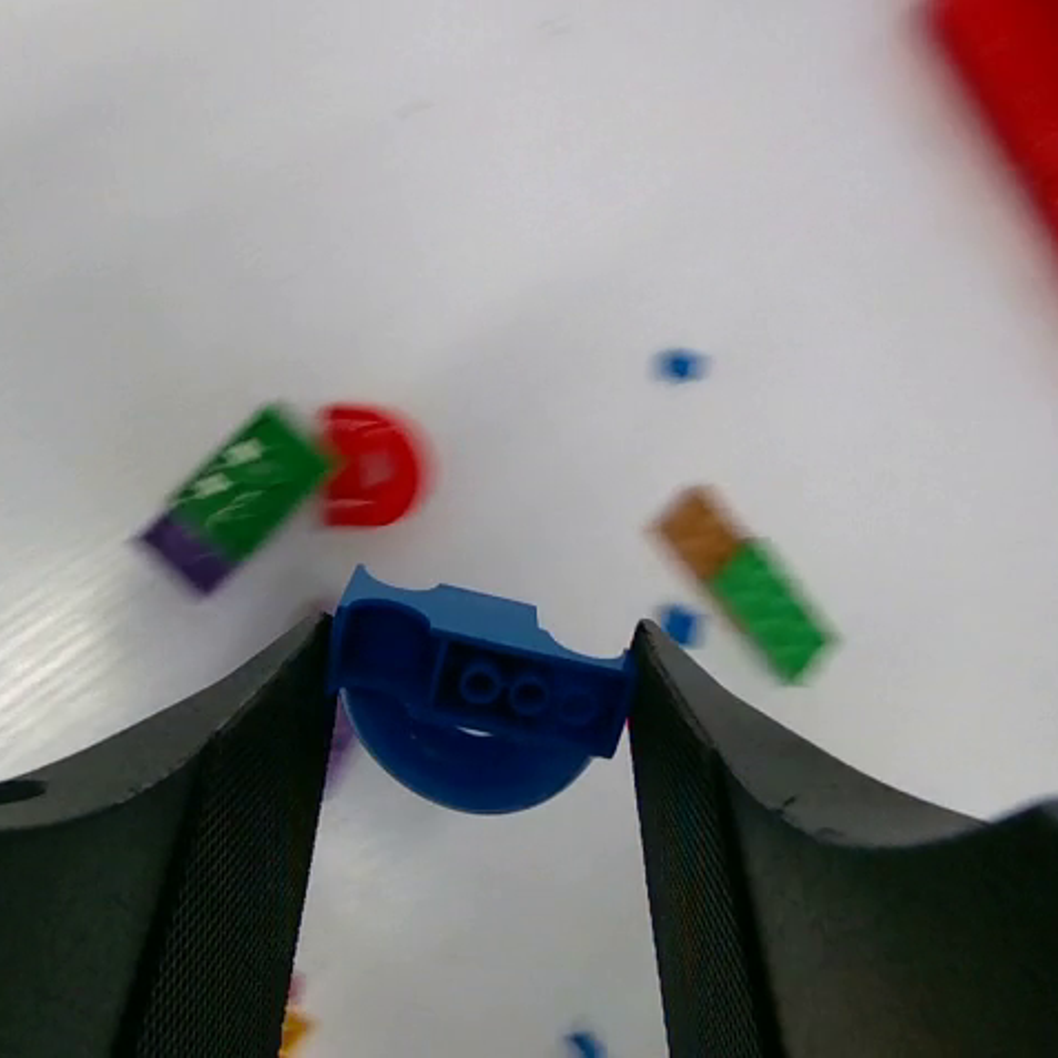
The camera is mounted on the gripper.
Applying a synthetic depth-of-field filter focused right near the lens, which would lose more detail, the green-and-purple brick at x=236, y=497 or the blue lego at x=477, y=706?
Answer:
the green-and-purple brick
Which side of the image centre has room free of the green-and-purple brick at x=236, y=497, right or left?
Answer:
right
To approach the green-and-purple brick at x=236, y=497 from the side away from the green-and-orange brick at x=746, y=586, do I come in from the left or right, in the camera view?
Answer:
left
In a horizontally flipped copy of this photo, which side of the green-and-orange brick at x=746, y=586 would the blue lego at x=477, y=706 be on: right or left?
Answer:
right
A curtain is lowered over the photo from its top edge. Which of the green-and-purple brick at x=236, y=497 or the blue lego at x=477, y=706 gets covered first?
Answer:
the green-and-purple brick
